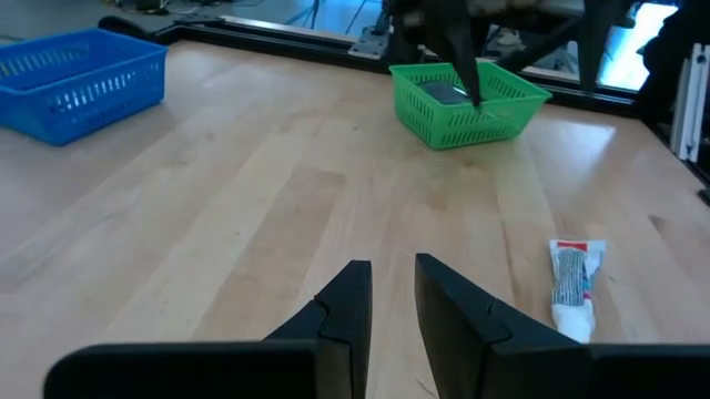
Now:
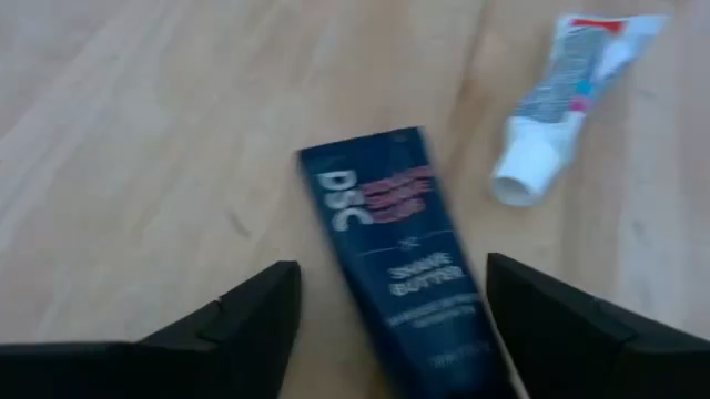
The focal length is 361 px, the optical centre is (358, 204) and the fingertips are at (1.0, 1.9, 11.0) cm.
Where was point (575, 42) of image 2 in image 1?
[566, 257]
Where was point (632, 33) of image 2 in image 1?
[594, 250]
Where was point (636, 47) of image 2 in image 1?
[600, 258]
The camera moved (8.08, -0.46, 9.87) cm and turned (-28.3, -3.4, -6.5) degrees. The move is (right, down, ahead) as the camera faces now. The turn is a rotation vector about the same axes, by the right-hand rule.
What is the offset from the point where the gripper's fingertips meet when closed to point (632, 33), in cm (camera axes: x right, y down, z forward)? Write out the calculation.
Match in image 1: (594, 250)
Lens distortion: too large to triangulate
Depth: about 13.5 cm
Right of the camera: about 10.4 cm
Down from the camera: about -6.5 cm
From the fingertips = (right, down, depth) - fingertips = (10.4, -6.5, 13.5) - (1.0, 1.9, 11.0) = (9.4, -8.4, 2.5) cm
Between the fingers? no
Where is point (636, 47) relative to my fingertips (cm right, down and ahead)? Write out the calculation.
Match in image 1: (600, 258)
Lens distortion: too large to triangulate
Depth: about 13.5 cm
Right of the camera: about 10.6 cm
Down from the camera: about -6.0 cm
From the fingertips = (right, down, depth) - fingertips = (10.6, -6.0, 13.5) - (1.0, 1.9, 11.0) = (9.6, -7.9, 2.5) cm
Between the fingers? no
